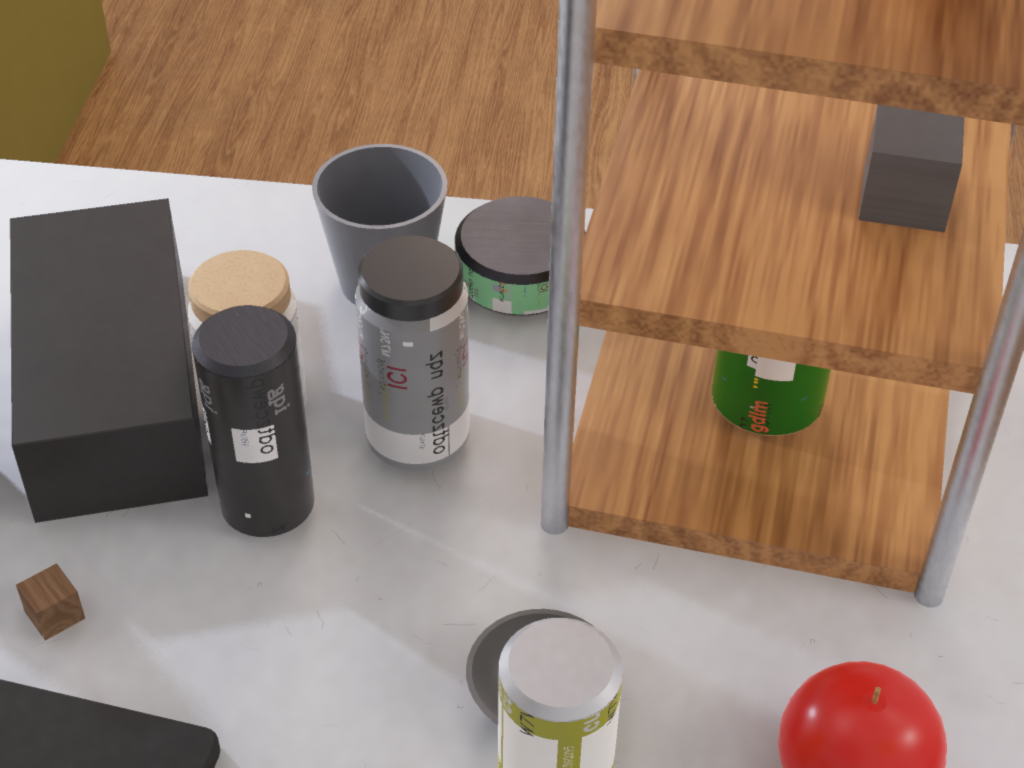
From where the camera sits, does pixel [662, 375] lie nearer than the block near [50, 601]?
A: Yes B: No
B
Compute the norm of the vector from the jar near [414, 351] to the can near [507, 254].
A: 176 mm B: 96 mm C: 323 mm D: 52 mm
A
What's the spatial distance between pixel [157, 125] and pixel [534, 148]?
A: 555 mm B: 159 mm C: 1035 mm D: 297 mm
A
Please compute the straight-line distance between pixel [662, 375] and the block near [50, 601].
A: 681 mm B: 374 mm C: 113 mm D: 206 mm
B
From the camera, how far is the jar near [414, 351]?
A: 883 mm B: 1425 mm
A
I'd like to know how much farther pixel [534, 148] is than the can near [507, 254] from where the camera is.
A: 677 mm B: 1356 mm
B
